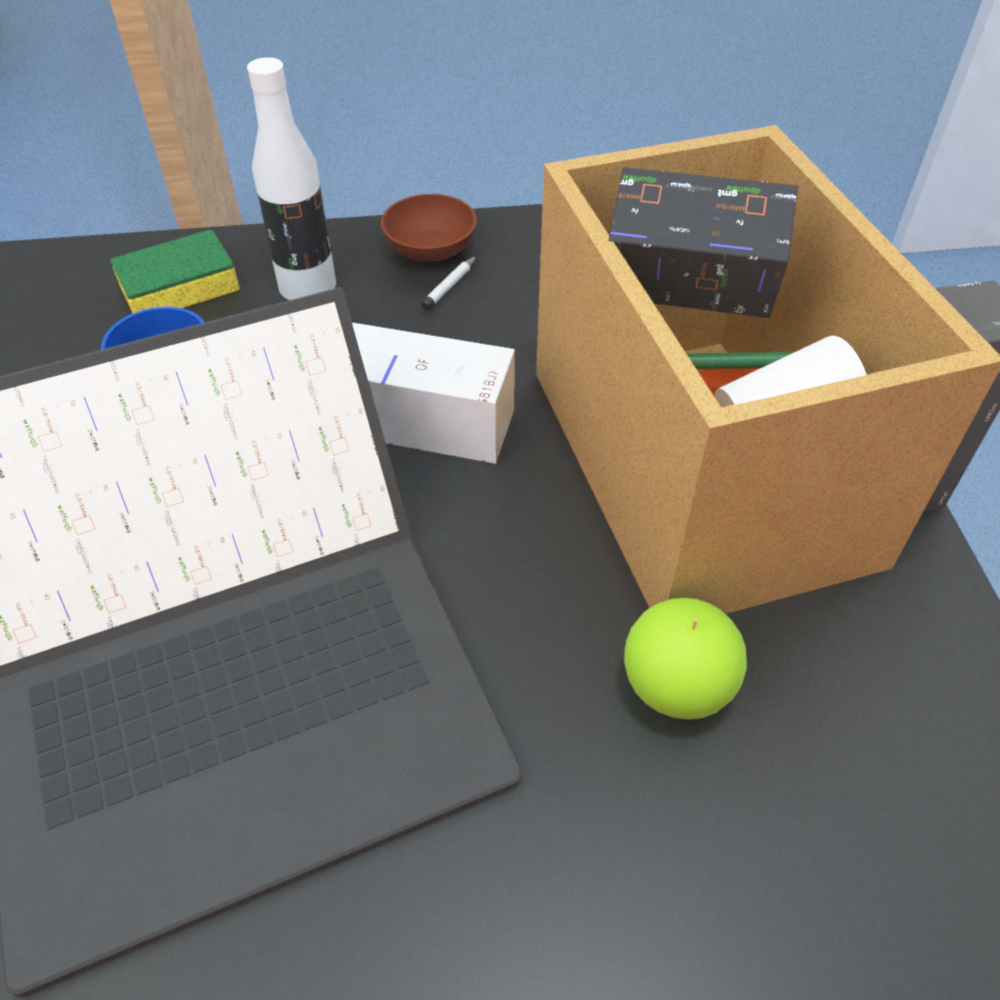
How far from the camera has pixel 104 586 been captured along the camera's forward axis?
2.243 ft

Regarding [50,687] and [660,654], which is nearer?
[660,654]

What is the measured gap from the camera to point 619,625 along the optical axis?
71.7 centimetres

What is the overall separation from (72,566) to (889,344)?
0.604 m

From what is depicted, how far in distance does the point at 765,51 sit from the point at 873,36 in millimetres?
380

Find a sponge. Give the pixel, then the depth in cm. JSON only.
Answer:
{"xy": [176, 273], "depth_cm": 94.5}

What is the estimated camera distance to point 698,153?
0.748 meters

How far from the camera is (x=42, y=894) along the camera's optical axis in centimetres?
57.8

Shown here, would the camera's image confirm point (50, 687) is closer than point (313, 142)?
Yes

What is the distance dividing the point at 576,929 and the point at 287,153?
0.685 metres

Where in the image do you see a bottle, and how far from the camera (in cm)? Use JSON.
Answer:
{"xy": [288, 189], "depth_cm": 87.1}

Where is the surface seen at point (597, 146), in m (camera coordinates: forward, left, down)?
(2.587, -0.269, -0.974)

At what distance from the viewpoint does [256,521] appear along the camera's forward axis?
0.710 metres

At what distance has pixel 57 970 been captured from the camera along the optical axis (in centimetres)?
55.1

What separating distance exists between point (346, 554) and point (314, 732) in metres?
0.150

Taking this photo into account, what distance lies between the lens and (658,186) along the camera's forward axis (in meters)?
0.673

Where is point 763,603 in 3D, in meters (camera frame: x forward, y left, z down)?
(0.729, -0.205, 0.080)

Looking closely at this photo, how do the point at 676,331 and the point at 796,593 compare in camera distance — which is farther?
the point at 676,331

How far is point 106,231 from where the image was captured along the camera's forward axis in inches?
91.81
